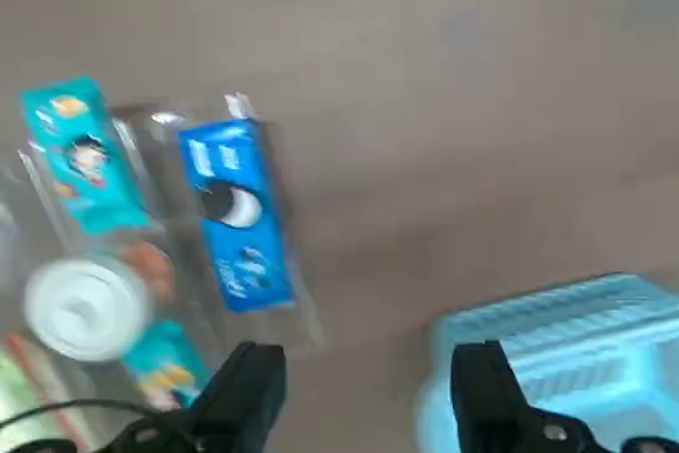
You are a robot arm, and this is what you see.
Question: Looking at the pale round disc, how wide is it in inches? Round it.
Answer: 3

Question: From where this photo was taken, how far away is the pale round disc in inches? Round it.
Answer: 14

